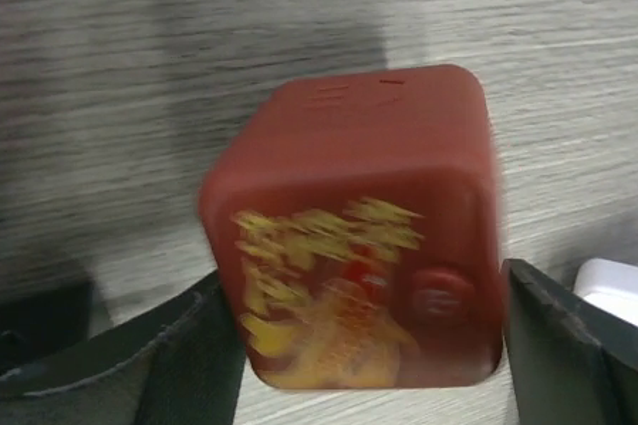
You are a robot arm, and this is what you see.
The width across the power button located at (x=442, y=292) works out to 0.011 meters.
